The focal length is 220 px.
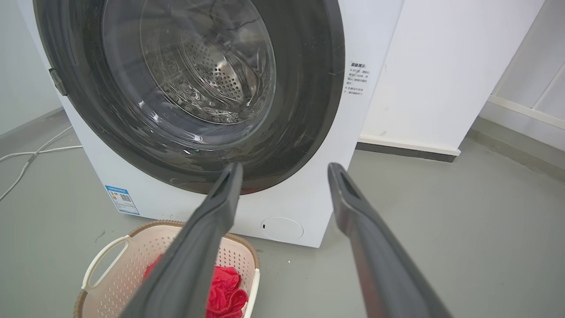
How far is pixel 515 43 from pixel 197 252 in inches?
45.64

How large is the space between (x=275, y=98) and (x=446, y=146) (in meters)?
1.02

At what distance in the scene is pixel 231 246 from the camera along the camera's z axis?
0.50 metres

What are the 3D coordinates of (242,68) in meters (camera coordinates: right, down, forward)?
(-0.069, -0.160, 0.397)

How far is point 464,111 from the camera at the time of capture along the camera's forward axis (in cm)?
89.4

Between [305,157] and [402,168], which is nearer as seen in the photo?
[305,157]

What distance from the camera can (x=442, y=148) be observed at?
1.01 meters

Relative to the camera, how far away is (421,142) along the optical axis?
100.9cm

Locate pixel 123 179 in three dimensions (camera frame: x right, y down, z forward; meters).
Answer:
(-0.409, 0.061, 0.563)

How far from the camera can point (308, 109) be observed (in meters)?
0.33

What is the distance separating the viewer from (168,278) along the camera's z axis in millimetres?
61

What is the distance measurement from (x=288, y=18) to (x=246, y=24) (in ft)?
0.32

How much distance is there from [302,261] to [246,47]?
54.9 centimetres

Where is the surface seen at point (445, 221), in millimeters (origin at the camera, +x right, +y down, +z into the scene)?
(574, 225, 743)

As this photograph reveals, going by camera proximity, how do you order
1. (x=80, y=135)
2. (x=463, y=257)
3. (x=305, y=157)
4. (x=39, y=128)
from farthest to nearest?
1. (x=39, y=128)
2. (x=463, y=257)
3. (x=80, y=135)
4. (x=305, y=157)

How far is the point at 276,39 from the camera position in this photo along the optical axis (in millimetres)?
296

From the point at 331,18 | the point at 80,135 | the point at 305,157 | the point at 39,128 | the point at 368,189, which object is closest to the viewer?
the point at 331,18

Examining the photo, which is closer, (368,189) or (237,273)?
(237,273)

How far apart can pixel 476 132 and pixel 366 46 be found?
1347 millimetres

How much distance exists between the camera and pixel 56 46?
34.2cm

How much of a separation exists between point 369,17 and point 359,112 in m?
0.14

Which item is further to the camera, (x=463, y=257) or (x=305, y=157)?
(x=463, y=257)

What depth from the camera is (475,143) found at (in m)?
1.20
